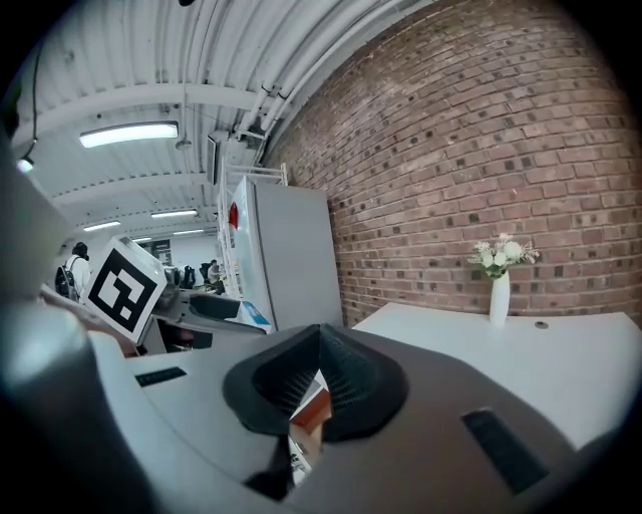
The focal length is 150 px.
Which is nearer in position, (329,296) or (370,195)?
(370,195)

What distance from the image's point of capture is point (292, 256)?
0.830 metres

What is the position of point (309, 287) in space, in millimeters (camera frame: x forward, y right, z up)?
(894, -78, -201)

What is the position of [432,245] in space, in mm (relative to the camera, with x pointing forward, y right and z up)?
(610, 507, 39)

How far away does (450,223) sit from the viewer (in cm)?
53.4

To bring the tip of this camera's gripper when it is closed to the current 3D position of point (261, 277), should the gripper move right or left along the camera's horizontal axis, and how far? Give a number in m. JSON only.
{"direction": "left", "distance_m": 0.292}

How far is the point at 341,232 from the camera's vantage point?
105.4cm

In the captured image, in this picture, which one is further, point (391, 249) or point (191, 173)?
point (191, 173)

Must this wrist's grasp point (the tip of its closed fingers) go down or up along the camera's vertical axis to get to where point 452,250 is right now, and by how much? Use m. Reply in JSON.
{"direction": "up", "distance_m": 0.068}

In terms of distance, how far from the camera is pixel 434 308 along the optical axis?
0.624 meters

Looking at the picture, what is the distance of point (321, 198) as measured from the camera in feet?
3.275

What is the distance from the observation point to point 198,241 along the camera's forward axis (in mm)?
4363

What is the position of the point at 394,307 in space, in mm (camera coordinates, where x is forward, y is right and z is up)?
(747, 387, -289)

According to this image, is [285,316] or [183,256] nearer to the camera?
[285,316]

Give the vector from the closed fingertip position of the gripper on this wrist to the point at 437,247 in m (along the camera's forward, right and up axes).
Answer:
(0.486, 0.529, 0.083)

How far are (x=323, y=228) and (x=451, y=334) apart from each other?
87.5 cm

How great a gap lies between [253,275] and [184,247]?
5.431 meters

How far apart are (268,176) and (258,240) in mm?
1003

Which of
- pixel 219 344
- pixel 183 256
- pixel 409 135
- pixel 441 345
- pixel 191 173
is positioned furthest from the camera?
pixel 183 256

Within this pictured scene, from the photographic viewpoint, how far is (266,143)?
1.795 meters

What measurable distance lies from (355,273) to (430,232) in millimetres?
533

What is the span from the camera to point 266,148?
1853 millimetres

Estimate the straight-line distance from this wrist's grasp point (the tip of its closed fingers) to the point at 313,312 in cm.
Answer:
85.5

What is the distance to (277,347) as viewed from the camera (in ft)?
0.244

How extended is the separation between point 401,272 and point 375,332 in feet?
1.167

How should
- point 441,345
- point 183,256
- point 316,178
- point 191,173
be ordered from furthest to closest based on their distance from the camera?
1. point 183,256
2. point 191,173
3. point 316,178
4. point 441,345

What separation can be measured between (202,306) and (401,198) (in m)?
0.847
